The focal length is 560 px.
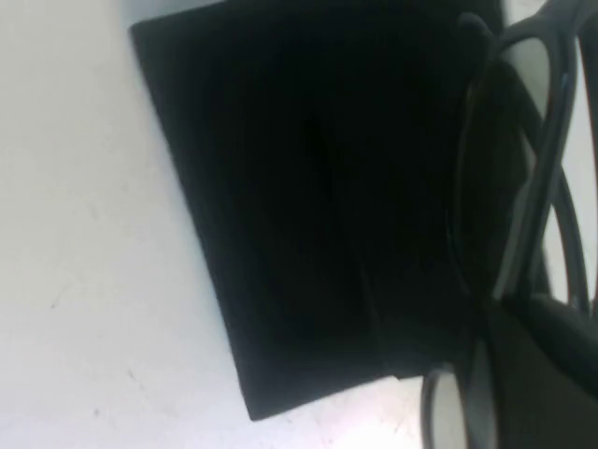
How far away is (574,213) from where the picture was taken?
27.3cm

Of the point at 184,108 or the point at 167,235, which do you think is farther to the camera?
the point at 167,235

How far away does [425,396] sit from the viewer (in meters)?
0.286

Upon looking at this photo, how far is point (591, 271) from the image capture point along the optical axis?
0.284 metres

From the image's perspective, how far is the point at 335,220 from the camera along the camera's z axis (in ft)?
0.758

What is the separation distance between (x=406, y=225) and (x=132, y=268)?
0.127 meters

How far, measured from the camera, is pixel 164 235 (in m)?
0.261

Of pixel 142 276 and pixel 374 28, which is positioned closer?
pixel 374 28

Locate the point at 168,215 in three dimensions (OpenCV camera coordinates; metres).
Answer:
(-0.056, -0.007, 0.260)

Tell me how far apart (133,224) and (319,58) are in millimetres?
112

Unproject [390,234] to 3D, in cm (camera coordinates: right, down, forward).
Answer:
(4.1, 0.1, 23.3)

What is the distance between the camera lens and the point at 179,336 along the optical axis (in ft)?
0.887

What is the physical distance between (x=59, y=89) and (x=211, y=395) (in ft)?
0.516

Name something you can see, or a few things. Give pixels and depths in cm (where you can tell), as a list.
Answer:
- glasses (523, 187)
- dark case (308, 205): 22.9 cm

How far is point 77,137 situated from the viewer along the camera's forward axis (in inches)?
9.76

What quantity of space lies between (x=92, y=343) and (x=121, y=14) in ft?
0.487

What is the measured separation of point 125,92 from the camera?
9.69 inches
